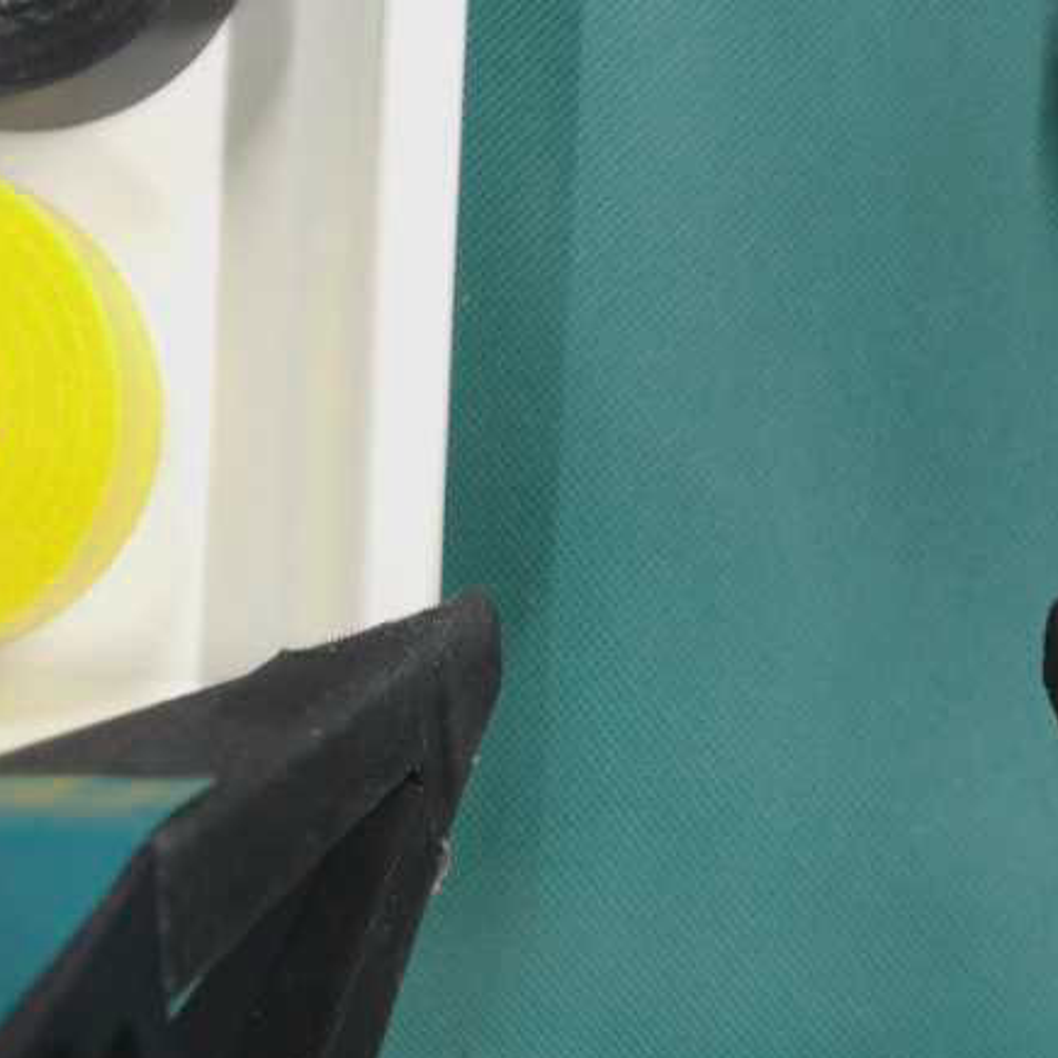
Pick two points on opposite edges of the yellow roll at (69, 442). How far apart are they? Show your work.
Actual size ~ 5.4 cm
Endpoints: (69, 224), (69, 604)
Size in pixels = 604 - 224 = 380 px
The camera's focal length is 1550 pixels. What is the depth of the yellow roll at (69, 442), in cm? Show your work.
Distance = focal length * actual size / size in pixels = 1550 * 5.4 / 380 = 22.0 cm
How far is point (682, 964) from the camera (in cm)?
23.7
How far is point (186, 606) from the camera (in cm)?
23.3
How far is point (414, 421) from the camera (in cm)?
19.5
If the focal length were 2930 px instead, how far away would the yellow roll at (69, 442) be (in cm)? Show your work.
Distance = focal length * actual size / size in pixels = 2930 * 5.4 / 380 = 41.6 cm
